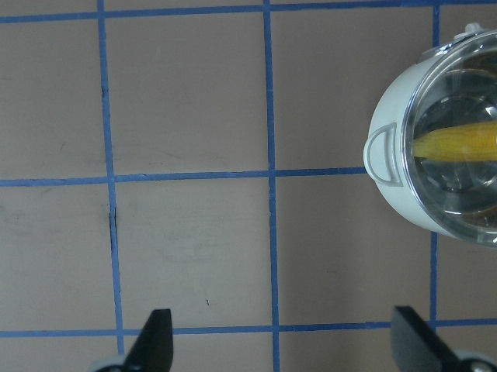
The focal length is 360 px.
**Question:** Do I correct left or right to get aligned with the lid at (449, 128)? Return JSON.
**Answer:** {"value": "right"}

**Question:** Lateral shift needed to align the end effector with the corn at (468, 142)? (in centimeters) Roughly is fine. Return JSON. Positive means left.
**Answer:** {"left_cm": -25}

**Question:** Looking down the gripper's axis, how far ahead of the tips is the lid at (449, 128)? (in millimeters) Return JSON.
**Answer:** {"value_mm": 301}

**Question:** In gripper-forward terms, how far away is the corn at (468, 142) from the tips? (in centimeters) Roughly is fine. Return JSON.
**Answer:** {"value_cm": 29}

